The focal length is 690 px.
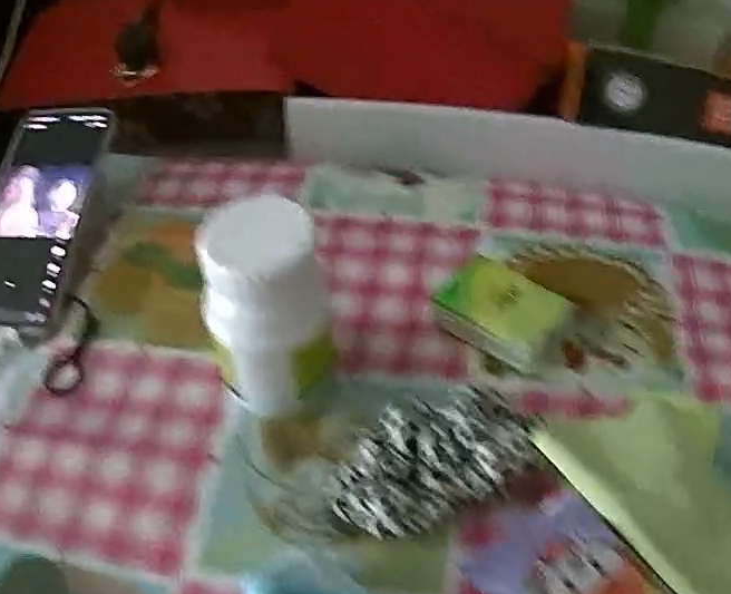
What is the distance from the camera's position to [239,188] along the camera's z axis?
471 millimetres

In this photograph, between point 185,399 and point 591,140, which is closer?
point 185,399

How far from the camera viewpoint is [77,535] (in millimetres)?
291

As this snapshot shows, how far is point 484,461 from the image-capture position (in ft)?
0.88

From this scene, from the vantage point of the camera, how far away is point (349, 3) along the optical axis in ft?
1.52

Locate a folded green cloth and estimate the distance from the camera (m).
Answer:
(684,497), 0.246 m

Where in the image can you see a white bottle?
(262, 304)

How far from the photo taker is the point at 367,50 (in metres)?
0.48

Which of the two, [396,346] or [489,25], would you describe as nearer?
[396,346]

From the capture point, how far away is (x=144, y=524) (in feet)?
0.97

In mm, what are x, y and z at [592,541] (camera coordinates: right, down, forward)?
(81, 88, 227)

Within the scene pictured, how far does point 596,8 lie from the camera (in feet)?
2.27

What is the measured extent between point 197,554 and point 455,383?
0.15 meters

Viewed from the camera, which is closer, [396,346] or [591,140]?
[396,346]

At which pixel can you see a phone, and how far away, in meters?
(39, 220), 0.412 meters

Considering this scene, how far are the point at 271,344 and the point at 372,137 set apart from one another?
10.38 inches

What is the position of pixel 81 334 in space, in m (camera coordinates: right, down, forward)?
(-0.169, 0.016, 0.382)

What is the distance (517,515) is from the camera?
291 mm

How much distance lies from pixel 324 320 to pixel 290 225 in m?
0.05

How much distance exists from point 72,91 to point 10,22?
10.9cm
